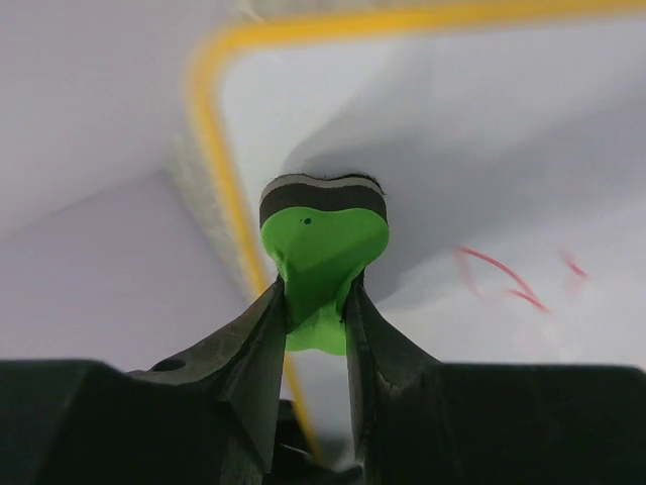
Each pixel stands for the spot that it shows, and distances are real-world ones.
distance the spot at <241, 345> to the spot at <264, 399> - 0.7 in.
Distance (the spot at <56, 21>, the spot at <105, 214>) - 22.3 in.
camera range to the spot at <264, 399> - 3.7 in.
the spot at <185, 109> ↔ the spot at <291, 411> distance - 18.1 in.
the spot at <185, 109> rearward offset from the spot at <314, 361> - 14.0 in.
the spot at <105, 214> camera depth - 30.1 in.
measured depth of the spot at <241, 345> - 3.4 in.
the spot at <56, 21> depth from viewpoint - 10.5 in.
